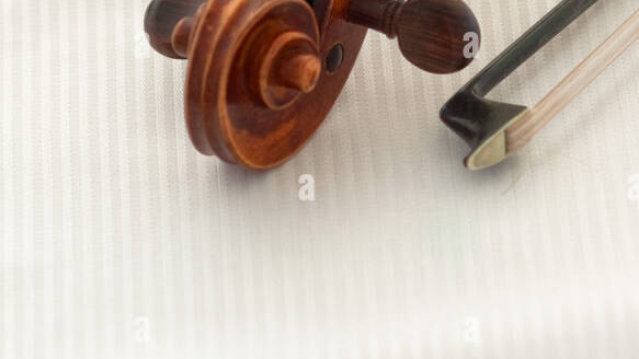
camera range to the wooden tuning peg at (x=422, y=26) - 67.3cm.
